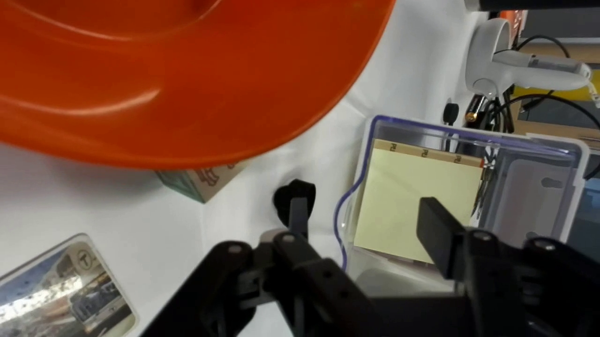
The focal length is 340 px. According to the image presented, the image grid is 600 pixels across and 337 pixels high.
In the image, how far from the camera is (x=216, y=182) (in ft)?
0.442

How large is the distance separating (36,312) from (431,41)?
346 millimetres

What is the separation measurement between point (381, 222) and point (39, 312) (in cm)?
20.7

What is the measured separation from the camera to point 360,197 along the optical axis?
0.263 m

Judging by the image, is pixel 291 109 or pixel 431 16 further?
pixel 431 16

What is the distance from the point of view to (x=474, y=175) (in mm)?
235

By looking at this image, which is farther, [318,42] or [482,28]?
[482,28]

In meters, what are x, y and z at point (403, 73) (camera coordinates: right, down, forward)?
(0.088, -0.086, 0.302)

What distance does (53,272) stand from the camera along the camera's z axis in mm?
125

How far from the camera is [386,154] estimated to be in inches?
9.79

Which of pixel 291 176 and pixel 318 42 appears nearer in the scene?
pixel 318 42

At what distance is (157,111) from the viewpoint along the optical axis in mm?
101

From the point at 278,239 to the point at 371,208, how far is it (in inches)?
5.95

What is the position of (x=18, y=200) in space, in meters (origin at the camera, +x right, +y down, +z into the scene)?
(-0.093, 0.010, 0.112)

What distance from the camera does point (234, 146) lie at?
9.0 cm

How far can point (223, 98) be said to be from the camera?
115 mm

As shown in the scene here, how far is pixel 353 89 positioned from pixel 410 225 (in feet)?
0.357

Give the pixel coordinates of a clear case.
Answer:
(464, 130)
